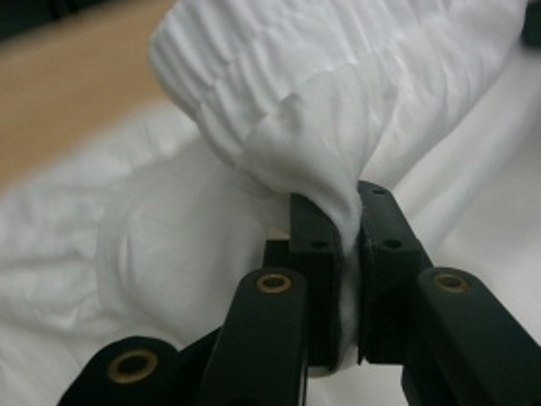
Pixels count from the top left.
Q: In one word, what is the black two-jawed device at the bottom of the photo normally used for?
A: Gripping
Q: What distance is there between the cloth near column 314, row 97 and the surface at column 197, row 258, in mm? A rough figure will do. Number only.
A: 157
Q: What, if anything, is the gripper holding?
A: Gathered white fabric
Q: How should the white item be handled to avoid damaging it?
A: Hold it firmly but gently, and avoid pulling hard enough to tear or overstretch it.
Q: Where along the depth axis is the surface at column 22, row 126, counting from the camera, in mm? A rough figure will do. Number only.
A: 324
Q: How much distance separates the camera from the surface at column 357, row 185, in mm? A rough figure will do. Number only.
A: 105
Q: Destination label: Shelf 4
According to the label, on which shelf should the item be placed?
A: The item should be placed on shelf 4.
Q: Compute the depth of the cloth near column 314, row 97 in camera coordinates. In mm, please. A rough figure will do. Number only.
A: 104
